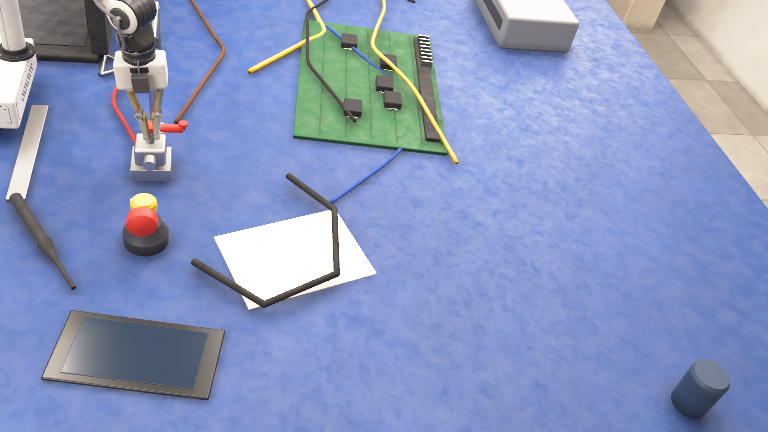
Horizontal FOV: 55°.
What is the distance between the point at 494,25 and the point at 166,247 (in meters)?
1.450

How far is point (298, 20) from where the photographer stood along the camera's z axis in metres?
2.395

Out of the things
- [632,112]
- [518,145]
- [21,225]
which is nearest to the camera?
[21,225]

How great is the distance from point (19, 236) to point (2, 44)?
532 millimetres

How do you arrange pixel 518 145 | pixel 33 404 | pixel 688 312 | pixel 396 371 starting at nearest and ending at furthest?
pixel 33 404 < pixel 396 371 < pixel 688 312 < pixel 518 145

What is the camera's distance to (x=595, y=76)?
8.075ft

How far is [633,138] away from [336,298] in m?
1.154

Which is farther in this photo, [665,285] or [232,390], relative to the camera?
[665,285]

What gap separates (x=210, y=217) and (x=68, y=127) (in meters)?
0.468

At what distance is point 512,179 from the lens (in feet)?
6.489

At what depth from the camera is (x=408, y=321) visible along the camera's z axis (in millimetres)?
1561

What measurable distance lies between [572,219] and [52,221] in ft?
4.083

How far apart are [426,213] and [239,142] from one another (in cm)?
51.8

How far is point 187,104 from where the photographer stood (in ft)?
6.413

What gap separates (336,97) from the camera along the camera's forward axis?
6.764ft

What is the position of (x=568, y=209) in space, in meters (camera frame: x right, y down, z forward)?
(0.484, -0.017, 1.926)

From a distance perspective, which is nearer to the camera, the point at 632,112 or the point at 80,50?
the point at 80,50

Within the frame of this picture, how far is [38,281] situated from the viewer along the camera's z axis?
1.474 meters

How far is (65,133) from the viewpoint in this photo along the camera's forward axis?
5.927 ft

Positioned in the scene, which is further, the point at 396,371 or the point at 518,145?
the point at 518,145

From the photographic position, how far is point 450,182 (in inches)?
75.73

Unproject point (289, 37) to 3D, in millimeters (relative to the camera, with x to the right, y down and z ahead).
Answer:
(-297, -561, 2310)

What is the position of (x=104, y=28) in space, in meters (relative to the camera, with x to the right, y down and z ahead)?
(-0.752, -0.504, 1.976)
